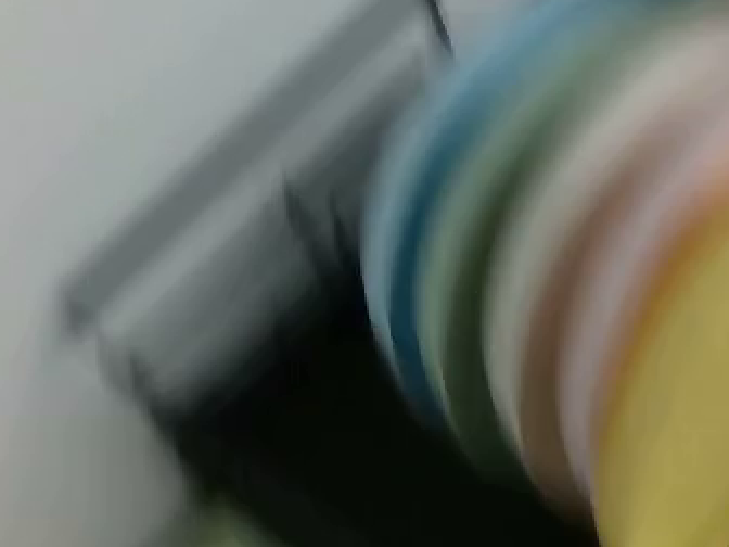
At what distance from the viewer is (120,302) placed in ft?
1.62

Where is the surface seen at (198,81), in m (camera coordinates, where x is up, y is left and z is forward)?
(0.068, 0.059, 0.460)

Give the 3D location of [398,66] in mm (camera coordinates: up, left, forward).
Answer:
(85, -14, 538)

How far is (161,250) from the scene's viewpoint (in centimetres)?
49.5

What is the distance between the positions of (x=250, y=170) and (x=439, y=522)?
0.16 m

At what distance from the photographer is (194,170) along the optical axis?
19.10 inches

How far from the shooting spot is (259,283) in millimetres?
544

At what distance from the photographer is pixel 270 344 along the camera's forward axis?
579 millimetres

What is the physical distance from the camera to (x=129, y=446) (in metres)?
0.54

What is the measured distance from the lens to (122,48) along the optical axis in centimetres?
43.0

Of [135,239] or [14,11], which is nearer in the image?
[14,11]

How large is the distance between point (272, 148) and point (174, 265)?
6.0 cm

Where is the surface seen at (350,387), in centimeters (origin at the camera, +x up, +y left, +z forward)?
(-5.0, 0.6, 57.1)

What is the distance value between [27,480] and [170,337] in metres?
0.08

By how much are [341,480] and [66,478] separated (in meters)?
0.11

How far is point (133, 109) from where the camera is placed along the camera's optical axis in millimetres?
448

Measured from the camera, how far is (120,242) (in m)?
0.48

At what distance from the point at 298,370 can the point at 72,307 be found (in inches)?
5.34

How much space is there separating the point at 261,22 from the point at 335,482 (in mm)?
197
